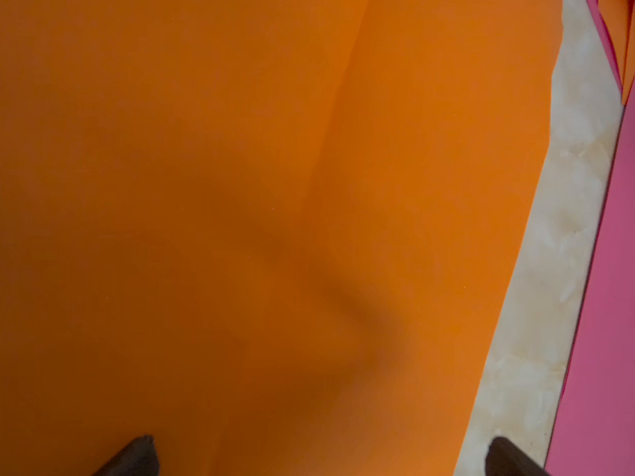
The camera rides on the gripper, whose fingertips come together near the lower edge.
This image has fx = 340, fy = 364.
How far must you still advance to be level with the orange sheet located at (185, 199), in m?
roughly 0.03 m

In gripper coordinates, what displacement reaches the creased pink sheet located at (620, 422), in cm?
right by 20 cm; down by 10 cm; forward by 10 cm

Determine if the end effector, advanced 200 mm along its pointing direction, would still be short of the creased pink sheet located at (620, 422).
no

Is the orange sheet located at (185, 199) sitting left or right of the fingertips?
left

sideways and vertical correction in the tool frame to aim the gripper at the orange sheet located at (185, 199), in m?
left by 0.04 m; up by 0.06 m

